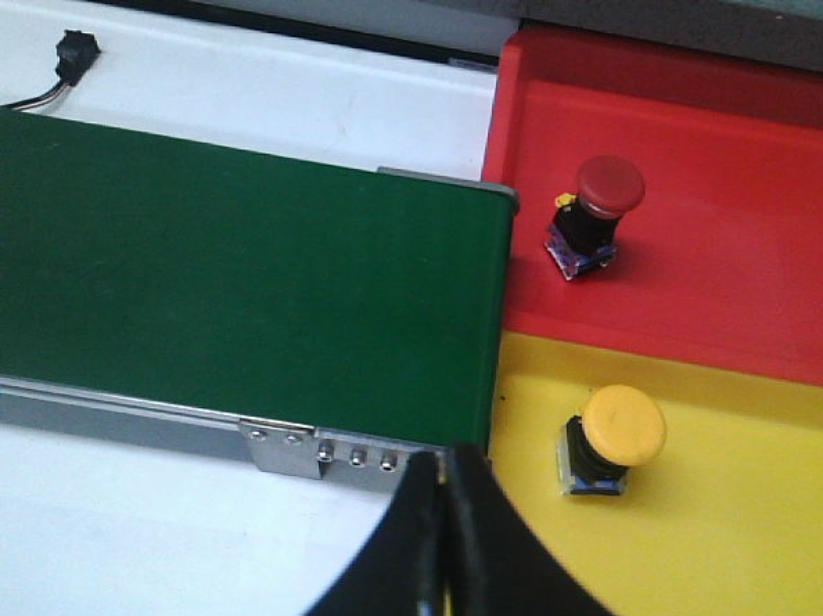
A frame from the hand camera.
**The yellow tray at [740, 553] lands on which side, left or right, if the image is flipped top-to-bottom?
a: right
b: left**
a

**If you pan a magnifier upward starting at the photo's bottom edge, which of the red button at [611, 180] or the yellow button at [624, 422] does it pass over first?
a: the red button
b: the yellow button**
b

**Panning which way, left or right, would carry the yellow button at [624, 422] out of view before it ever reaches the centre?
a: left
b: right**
a

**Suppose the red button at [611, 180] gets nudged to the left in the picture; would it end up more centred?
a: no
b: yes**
b

